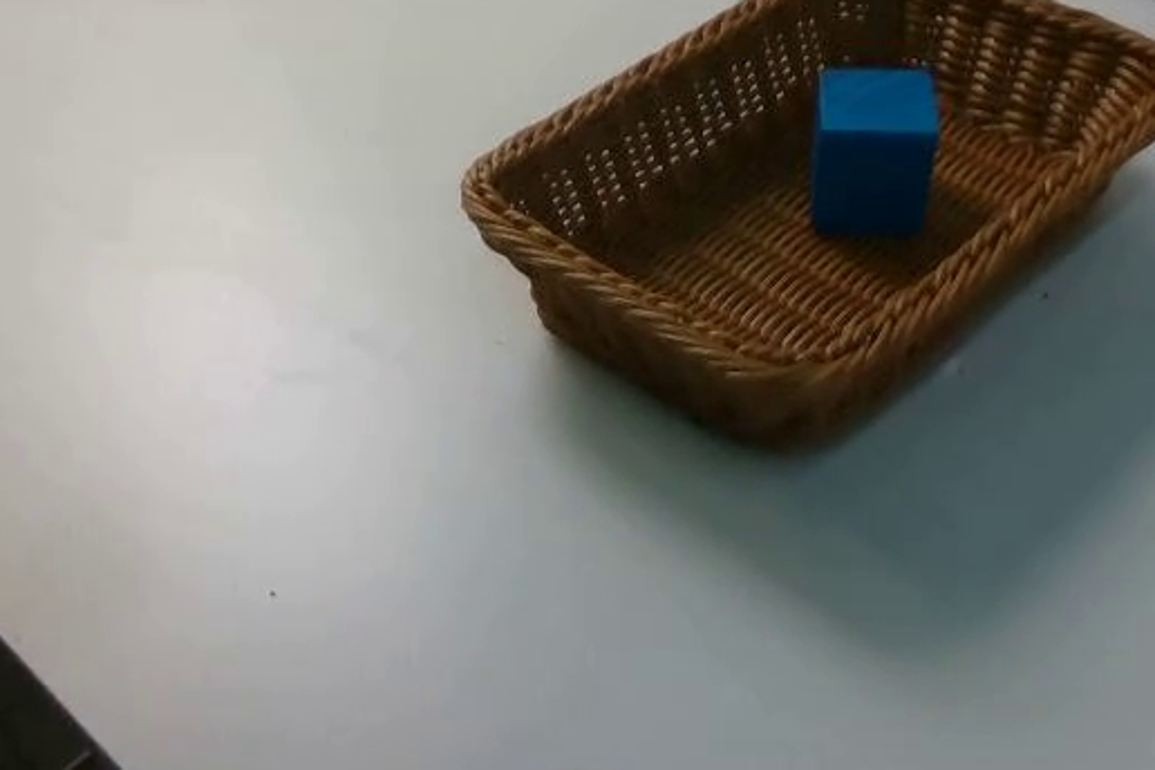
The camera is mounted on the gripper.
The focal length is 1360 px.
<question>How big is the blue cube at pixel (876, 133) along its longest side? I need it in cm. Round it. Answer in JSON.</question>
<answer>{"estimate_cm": 7}</answer>
